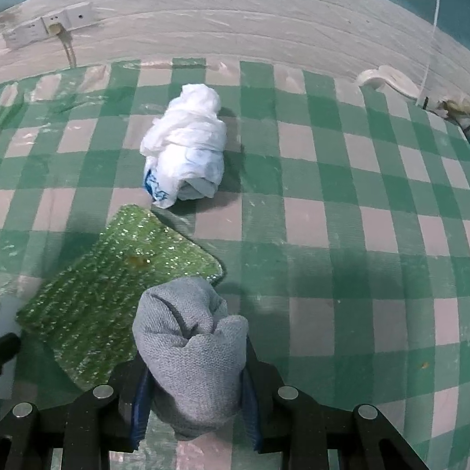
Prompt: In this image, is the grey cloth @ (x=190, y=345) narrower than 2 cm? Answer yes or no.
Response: no

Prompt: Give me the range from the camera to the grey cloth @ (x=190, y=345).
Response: 8.1 cm

